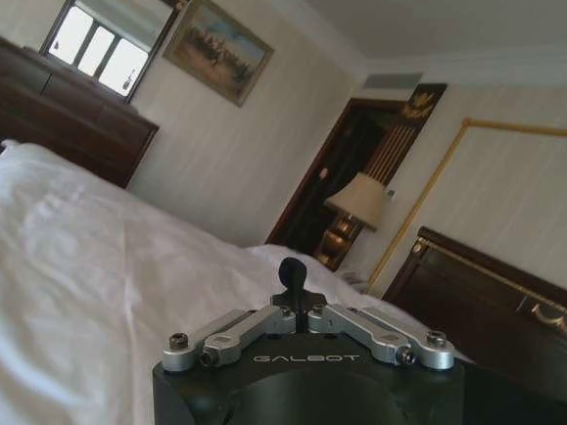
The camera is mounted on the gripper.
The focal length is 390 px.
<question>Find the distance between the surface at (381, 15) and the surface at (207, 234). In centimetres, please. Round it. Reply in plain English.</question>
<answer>~240 cm</answer>
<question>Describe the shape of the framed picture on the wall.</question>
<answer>The framed picture is rectangular.</answer>
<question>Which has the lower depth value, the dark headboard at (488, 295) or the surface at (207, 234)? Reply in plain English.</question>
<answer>The surface at (207, 234) is in front.</answer>
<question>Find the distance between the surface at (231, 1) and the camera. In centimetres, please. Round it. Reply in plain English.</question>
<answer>I'd estimate 326 cm.</answer>
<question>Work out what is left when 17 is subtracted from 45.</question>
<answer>Subtracting 17 from 45 leaves 28.</answer>
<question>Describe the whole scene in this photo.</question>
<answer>The view is tilted and shows a room with pale walls, dark wooden furniture and a large expanse of white bedding. A lamp with a beige shade stands near a dark doorway, and a framed picture and a mirror hang on the wall. A black and silver gripper is in the foreground.</answer>
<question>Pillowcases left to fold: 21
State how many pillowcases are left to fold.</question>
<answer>21 pillowcases</answer>
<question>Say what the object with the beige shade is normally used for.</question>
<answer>Lighting a room</answer>
